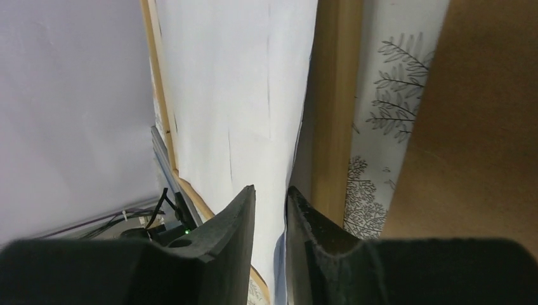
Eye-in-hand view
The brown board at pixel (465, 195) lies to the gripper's right.
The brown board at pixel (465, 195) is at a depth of 4.2 inches.
